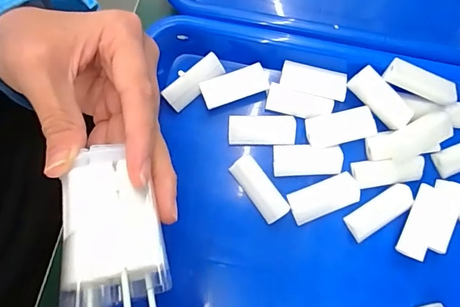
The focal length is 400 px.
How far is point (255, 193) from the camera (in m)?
0.262
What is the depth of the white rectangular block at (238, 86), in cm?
27.9
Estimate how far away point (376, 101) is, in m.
0.270
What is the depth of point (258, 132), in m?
0.275
